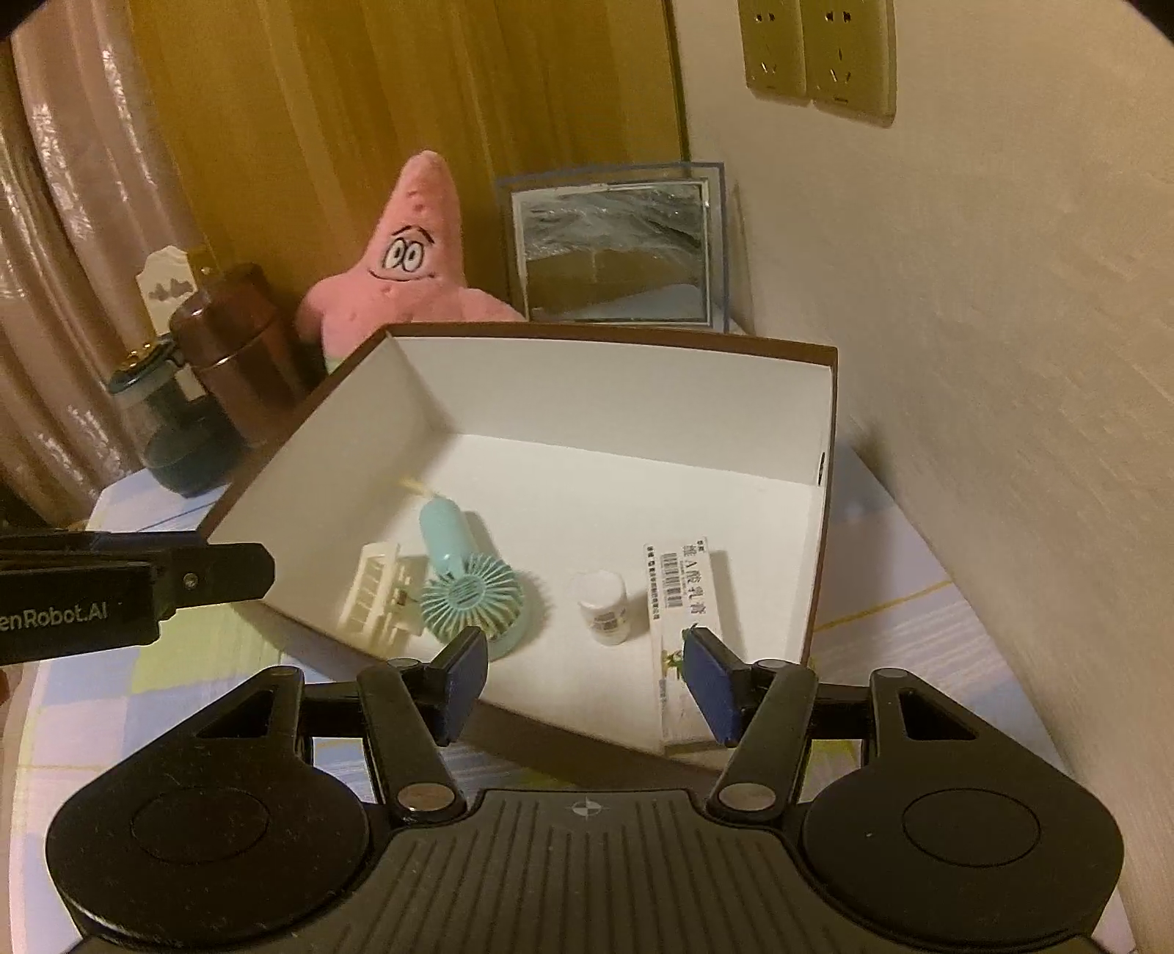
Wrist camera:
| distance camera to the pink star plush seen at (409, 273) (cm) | 43 |
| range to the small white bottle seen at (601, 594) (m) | 0.29 |
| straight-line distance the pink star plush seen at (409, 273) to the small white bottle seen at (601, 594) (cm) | 32 |
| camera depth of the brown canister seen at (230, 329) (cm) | 40 |
